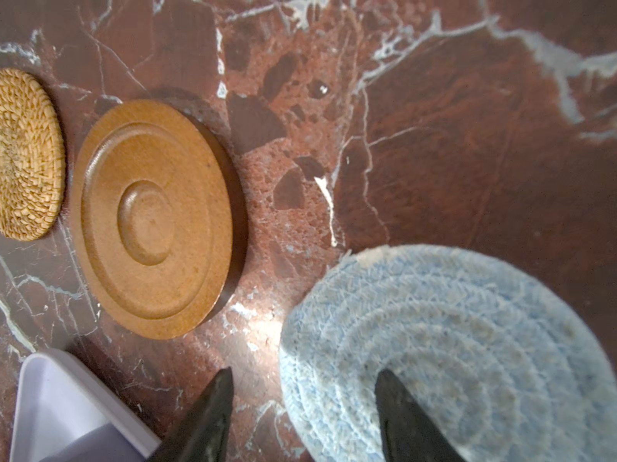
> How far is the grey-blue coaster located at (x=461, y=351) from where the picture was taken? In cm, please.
8.8
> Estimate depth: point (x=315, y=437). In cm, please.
11.0
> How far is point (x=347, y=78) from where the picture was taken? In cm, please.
9.8
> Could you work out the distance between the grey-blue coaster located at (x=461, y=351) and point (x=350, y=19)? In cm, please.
11.6
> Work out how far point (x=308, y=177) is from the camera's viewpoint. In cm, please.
10.7
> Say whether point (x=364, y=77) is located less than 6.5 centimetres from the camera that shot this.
no
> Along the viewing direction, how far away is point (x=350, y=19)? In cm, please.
9.6
